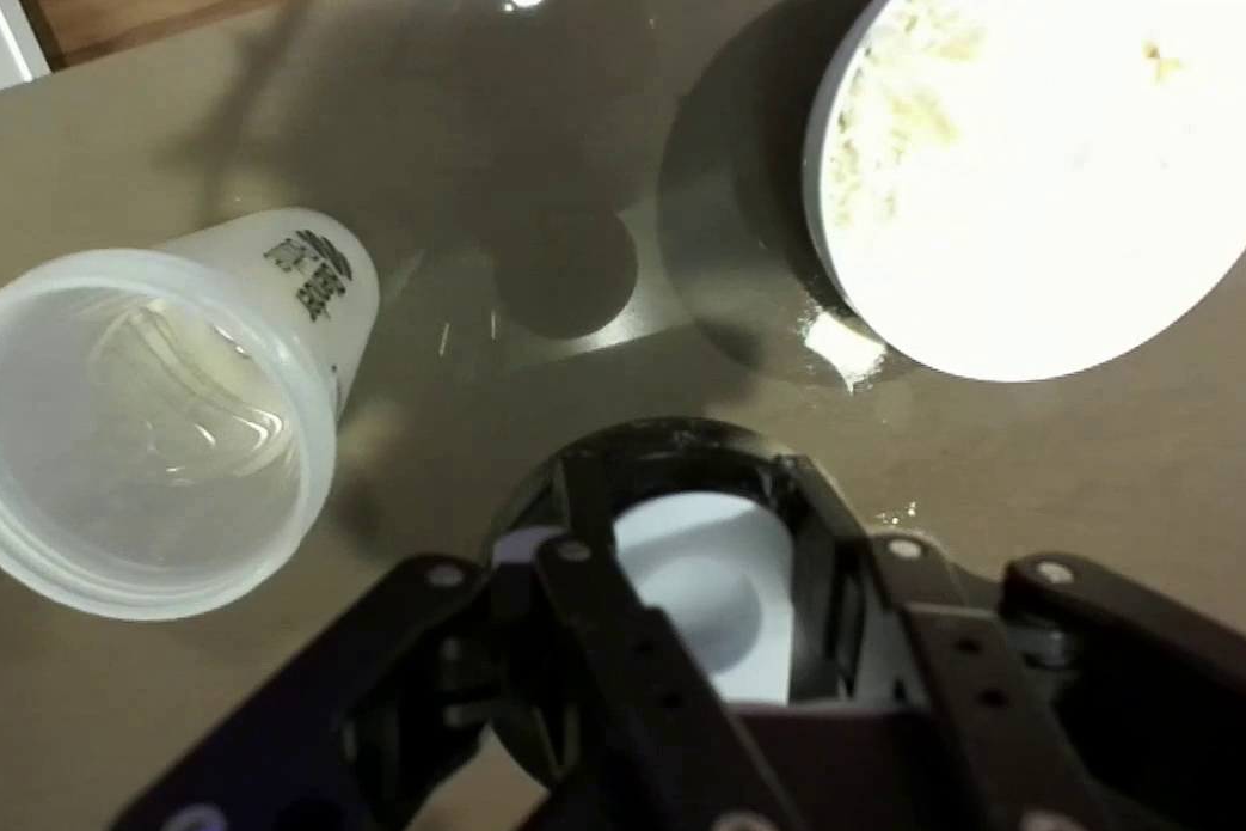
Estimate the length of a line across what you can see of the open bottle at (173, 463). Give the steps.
True span ≈ 8.9 cm
Edge pixels: (126, 249), (206, 612)
Span in the image = √((206 − 126)² + (612 − 249)²) = 372 px
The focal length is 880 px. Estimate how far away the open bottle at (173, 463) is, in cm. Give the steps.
Depth = focal length × true span ÷ span in the image = 880 × 8.9 ÷ 372 = 21.1 cm
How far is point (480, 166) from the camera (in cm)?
36.5
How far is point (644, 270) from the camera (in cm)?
38.3
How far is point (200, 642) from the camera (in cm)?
44.9
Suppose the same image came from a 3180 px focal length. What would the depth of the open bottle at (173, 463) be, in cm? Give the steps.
Depth = focal length × true span ÷ span in the image = 3180 × 8.9 ÷ 372 = 76.1 cm
